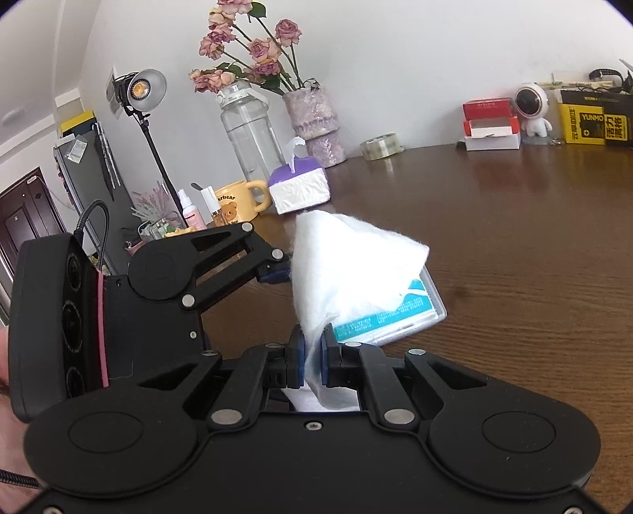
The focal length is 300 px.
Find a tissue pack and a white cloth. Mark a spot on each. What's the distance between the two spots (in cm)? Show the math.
Tissue pack: pixel (300, 188), depth ≈ 47.8 cm
White cloth: pixel (352, 270), depth ≈ 14.4 cm
Difference across the image ≈ 12.9 cm
Depth difference = 47.8 - 14.4 = 33.4 cm
Total distance = √(difference across the image² + depth difference²) = √(12.9² + 33.4²) = 35.8 cm
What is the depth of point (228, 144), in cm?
107.5
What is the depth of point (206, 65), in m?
0.895
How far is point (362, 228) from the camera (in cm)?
15.4
